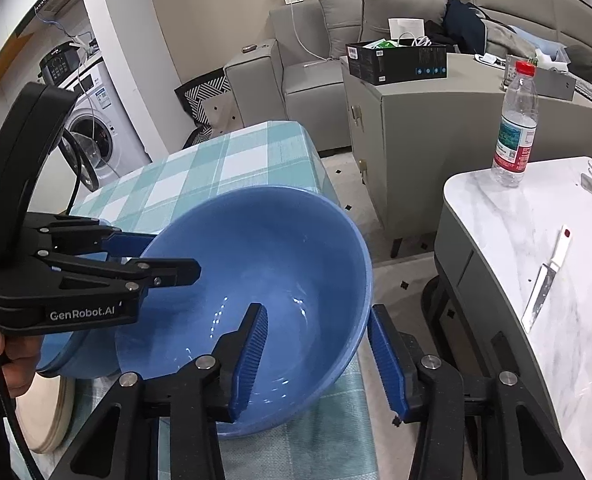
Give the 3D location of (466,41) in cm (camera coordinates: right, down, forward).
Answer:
(69.2, -85.3, 72.8)

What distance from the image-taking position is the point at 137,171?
1.764ft

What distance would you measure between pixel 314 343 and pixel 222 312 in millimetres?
81

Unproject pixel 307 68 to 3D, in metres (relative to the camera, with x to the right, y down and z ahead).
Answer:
(0.043, -0.836, 1.121)

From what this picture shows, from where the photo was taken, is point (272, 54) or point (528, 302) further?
point (272, 54)

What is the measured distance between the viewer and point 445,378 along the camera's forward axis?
0.208ft

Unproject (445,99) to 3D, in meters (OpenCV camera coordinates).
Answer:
(0.260, -0.253, 0.377)

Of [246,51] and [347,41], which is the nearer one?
[246,51]

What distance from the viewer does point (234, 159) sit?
432 mm

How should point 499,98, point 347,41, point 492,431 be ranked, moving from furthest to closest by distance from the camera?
point 347,41 > point 499,98 > point 492,431

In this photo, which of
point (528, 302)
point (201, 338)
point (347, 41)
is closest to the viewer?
point (201, 338)

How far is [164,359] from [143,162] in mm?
1516

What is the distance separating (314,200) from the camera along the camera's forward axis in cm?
18.0

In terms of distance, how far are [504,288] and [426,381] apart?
0.965 ft

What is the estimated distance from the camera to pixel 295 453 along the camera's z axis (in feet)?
0.47

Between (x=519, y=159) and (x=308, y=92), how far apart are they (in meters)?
0.81

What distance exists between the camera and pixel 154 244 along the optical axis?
0.19 metres

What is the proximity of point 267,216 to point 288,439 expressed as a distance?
16.7cm

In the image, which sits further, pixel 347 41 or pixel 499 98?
pixel 347 41

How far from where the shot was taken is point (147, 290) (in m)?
0.14

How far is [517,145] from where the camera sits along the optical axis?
0.989 feet

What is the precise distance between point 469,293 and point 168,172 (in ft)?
1.92

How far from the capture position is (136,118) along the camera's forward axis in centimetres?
115.3
